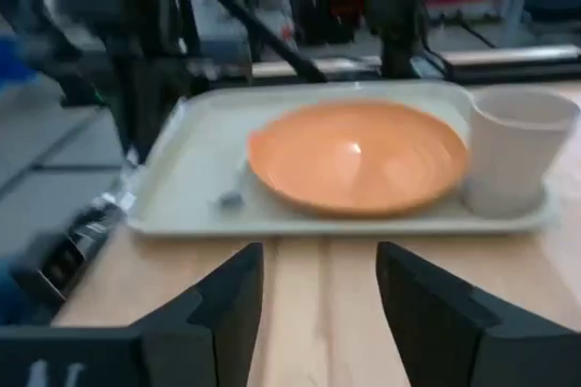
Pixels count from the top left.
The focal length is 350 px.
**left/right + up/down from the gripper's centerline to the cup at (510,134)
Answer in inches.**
Correction is 6.4 in to the right and 0.2 in up.

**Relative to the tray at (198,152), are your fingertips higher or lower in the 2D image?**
In the 2D image, the fingertips appear lower than the tray at (198,152).

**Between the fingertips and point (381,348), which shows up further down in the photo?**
Point (381,348) is further down in the photo.

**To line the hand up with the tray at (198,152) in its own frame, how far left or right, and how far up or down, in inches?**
To center the tray at (198,152) on the tool axis, the gripper moves 5.2 in to the left and 2.2 in down.

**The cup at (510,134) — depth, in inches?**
That's 10.6 in.

